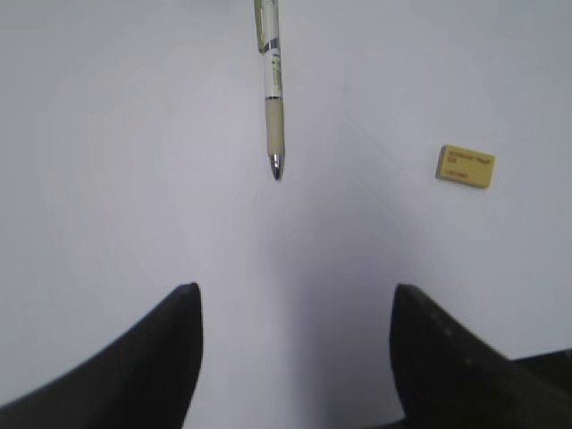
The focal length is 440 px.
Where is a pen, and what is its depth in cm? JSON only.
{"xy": [274, 76], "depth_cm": 29.6}
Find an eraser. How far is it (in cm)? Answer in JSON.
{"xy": [463, 165], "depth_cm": 28.5}
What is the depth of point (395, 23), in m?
0.301
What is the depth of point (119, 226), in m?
0.298
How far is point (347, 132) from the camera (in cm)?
29.8
